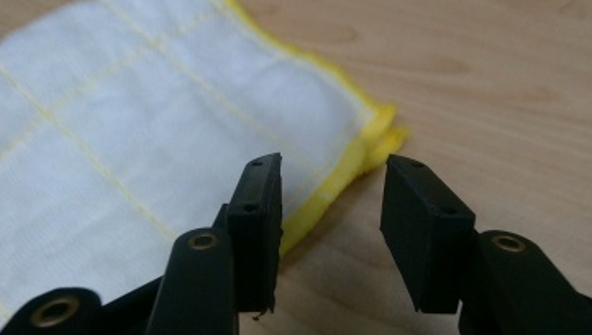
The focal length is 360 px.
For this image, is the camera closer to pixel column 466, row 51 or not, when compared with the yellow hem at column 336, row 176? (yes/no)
No.
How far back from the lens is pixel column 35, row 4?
7.1 inches.
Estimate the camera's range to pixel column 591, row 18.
6.5 inches.
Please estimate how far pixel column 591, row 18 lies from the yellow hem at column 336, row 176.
6.0 inches.
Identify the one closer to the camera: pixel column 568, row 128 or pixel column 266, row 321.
Pixel column 266, row 321.
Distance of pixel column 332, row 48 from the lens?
6.3 inches.
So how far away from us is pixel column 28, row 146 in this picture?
5.4 inches.
